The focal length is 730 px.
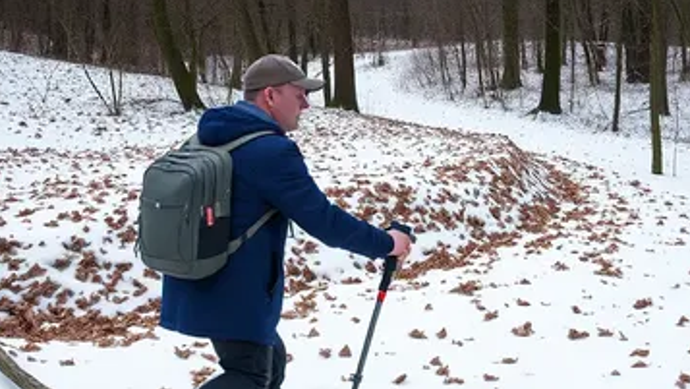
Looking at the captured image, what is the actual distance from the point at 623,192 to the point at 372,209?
4.80 meters

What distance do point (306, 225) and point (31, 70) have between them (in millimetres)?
21107

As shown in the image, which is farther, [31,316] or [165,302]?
[31,316]

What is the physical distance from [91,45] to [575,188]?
24.7 meters

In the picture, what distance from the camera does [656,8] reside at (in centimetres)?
1124

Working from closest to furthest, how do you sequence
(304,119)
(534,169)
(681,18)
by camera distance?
(534,169) → (681,18) → (304,119)

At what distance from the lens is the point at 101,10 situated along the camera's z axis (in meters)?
23.1

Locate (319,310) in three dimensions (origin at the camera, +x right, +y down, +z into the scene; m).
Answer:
(-0.20, 0.97, 6.15)

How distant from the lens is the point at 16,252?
678 centimetres

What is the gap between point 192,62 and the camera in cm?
1907

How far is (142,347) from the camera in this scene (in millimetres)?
5268

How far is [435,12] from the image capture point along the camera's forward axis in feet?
108

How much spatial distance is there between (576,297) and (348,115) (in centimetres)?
1245

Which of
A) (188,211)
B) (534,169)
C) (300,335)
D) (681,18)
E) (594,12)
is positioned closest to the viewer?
(188,211)

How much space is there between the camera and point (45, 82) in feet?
66.5

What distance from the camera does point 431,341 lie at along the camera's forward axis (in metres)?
5.30

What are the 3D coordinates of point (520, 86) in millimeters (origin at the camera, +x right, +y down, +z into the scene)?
(7033, -4315, 28403)

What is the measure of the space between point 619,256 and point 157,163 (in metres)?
5.95

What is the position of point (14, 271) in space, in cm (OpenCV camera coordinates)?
(-290, 68, 664)

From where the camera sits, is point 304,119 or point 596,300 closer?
point 596,300

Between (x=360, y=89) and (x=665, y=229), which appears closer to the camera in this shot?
(x=665, y=229)

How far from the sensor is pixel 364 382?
4.61 meters

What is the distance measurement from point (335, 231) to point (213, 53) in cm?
2607
